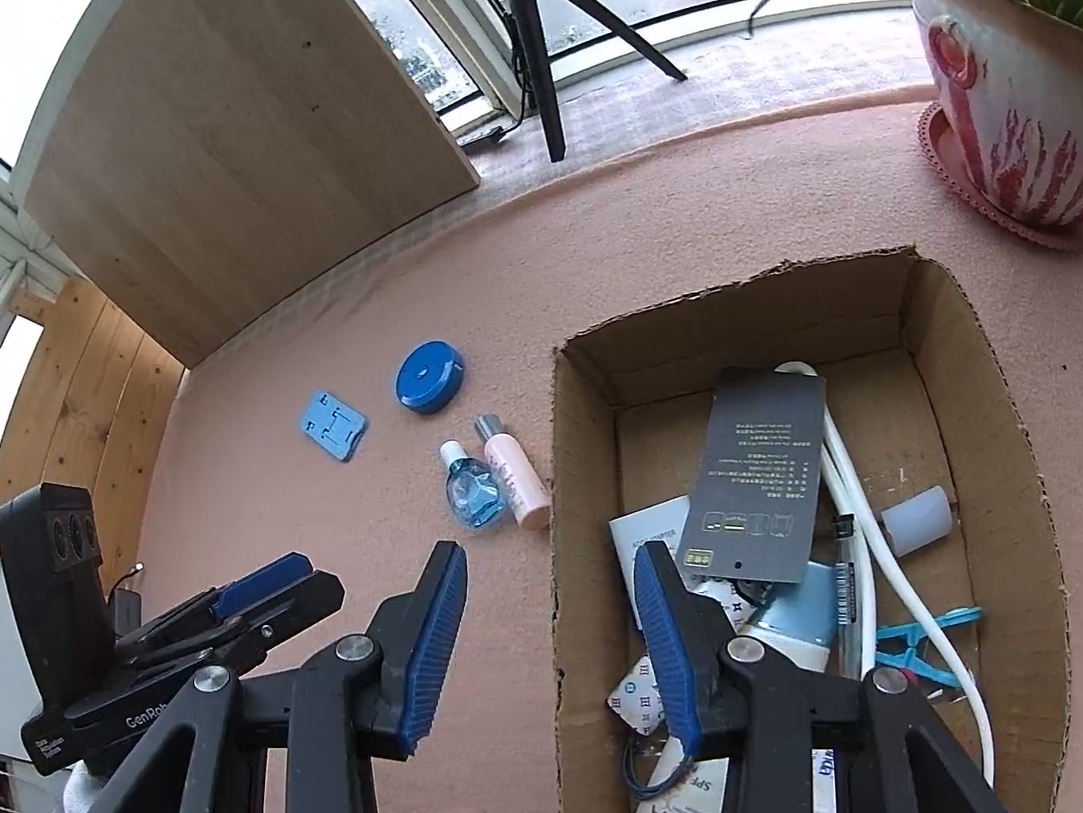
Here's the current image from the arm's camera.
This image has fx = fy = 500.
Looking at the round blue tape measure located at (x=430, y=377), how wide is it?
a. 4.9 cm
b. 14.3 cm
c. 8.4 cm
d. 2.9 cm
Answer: a
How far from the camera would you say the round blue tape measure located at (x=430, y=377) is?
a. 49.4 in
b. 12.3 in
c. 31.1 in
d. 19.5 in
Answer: b
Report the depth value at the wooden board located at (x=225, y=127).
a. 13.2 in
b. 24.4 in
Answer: a
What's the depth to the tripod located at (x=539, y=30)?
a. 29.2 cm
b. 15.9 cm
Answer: a
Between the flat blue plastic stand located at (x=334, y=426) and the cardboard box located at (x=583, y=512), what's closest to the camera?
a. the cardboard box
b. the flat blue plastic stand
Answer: a
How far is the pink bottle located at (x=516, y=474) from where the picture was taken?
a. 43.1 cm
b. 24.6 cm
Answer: b
